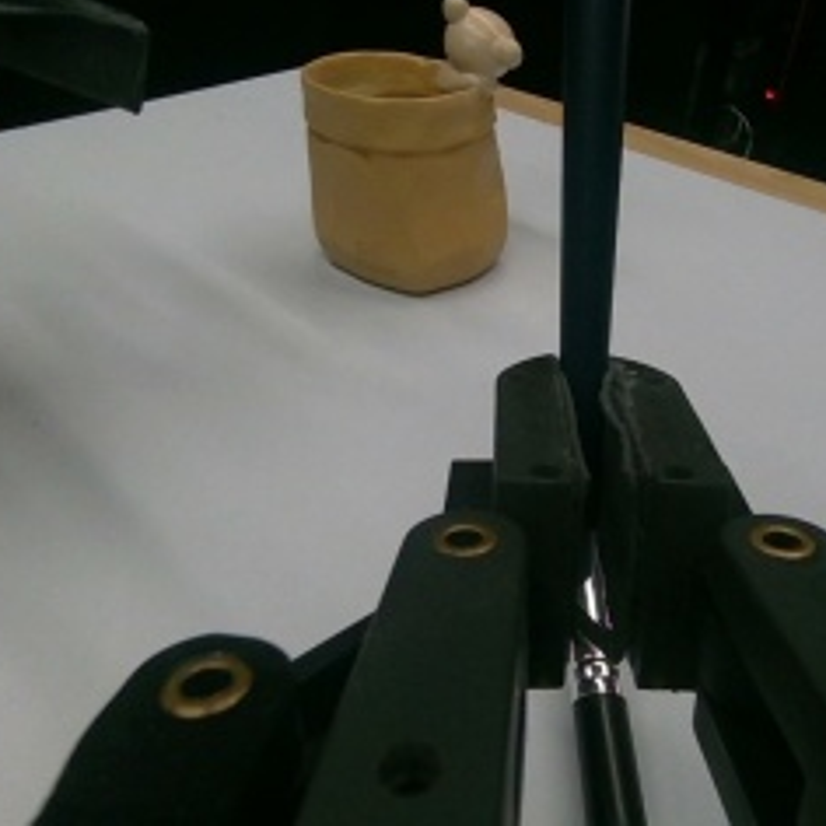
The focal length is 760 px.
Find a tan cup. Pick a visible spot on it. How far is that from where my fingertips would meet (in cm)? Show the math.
Where the fingertips would meet: pixel (580, 450), depth ≈ 11.2 cm
Tan cup: pixel (404, 152), depth ≈ 28.1 cm
Ahead = object depth - fingertip depth = 28.1 - 11.2 = 16.9 cm
Right of the fingertips ≈ -5.2 cm
Down from the fingertips ≈ -10.0 cm
Distance = √(ahead² + right² + down²) = √(16.9² + (-5.2)² + (-10.0)²) = 20.3 cm
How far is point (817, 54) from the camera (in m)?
1.727
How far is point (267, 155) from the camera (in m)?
0.435
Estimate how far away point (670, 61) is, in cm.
156.1
